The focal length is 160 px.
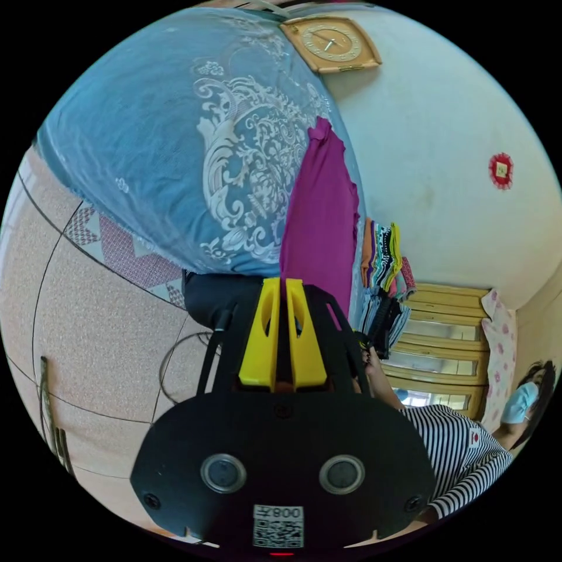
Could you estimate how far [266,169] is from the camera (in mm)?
275

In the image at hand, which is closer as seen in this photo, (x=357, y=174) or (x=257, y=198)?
(x=257, y=198)

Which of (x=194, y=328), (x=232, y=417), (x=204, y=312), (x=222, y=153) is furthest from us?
(x=194, y=328)

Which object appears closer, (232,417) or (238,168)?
(232,417)

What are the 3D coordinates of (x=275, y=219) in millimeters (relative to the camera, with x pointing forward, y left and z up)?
(307, 14, 129)

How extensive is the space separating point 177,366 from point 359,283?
4.484 ft

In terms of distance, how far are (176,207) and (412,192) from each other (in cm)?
159.1

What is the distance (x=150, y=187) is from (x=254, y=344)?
0.231m

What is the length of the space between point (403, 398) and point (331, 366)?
2.503 meters

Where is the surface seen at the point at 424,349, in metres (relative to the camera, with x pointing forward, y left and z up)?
(1.537, -1.815, -0.814)

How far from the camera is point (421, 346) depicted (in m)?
1.575

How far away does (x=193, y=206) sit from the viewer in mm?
191

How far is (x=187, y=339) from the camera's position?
819mm

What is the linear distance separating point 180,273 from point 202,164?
2.390ft

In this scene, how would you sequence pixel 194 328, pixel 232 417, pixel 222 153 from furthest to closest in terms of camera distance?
pixel 194 328
pixel 222 153
pixel 232 417

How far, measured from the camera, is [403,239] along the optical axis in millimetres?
1445

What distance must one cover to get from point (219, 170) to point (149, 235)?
18.6 centimetres

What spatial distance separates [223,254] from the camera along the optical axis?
26.8 centimetres

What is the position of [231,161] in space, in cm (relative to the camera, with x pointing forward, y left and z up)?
(20.7, 8.1, 19.6)

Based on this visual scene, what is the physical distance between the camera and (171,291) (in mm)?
726

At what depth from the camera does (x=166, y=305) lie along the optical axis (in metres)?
0.709

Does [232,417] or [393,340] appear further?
[393,340]

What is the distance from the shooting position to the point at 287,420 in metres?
0.044
